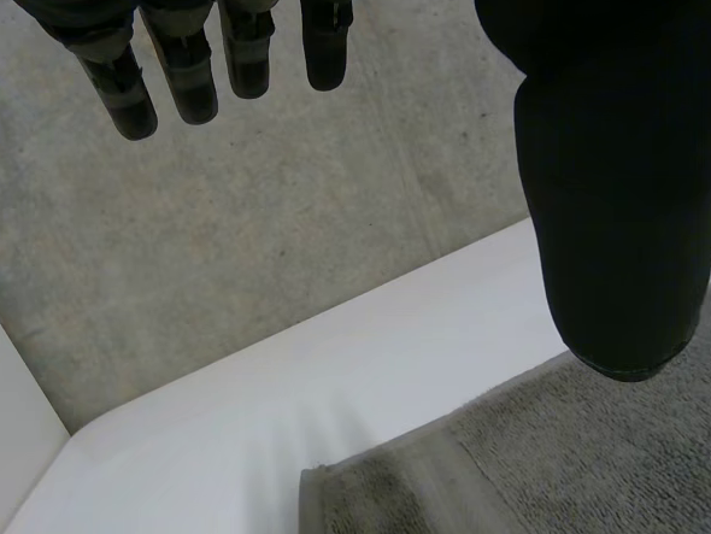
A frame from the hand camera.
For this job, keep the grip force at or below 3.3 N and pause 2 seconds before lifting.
- What's the depth of the point at (386, 357) in this frame?
- 0.470 meters.
- Distance of the point at (125, 498) from the lens?
- 0.403 meters.
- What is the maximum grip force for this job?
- 3.3 N
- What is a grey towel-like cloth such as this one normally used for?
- Drying or wiping things
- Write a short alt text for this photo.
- Black robot fingers reach over a white surface with a grey textured cloth on it, above a mottled grey background.
- At what distance from the camera does the point near (259, 218) appear?
- 0.640 meters.
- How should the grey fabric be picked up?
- Pinch it gently by an edge or corner and lift slowly so it doesn't bunch up or drag.
